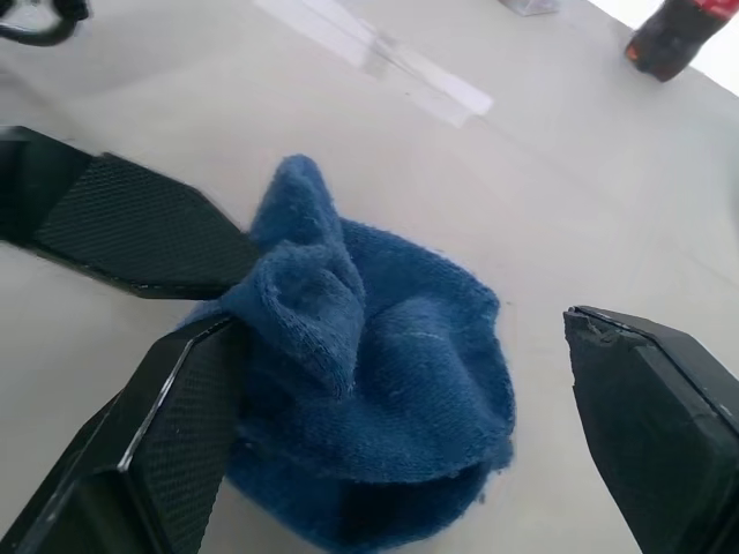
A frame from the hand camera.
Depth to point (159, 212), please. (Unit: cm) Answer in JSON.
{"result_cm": 10.6}
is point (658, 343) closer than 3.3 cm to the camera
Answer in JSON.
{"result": false}
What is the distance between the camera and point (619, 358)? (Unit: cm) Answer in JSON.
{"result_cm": 7.7}
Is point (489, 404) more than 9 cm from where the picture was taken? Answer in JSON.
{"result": true}
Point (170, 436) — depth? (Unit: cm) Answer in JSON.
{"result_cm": 6.4}
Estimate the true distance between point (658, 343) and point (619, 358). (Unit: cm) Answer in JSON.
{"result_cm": 0.7}
